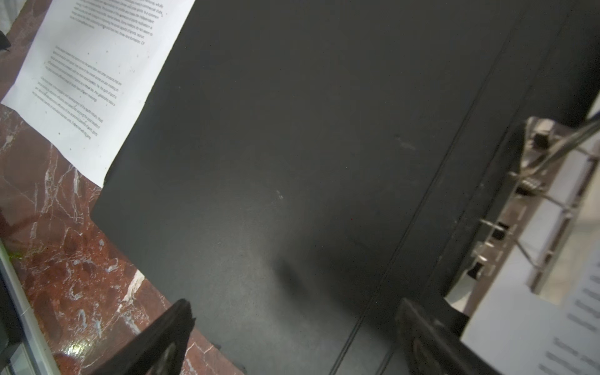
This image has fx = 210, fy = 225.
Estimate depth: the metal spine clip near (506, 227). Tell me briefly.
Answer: Roughly 10.4 centimeters from the viewpoint.
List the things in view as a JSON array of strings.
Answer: ["black binder", "metal binder mechanism", "printed sheet of paper at the upper left", "printed paper on the right", "reddish marble-patterned surface", "dark gripper fingers"]
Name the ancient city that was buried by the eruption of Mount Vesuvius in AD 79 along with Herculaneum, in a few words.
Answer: Pompeii
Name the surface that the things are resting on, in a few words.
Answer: A reddish-brown, marble-patterned surface
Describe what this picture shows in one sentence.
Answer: An open black binder with a metal ring mechanism lies on a reddish, marble-patterned surface, with printed sheets of paper at the upper left and on the right, and dark gripper fingers at the bottom edge.
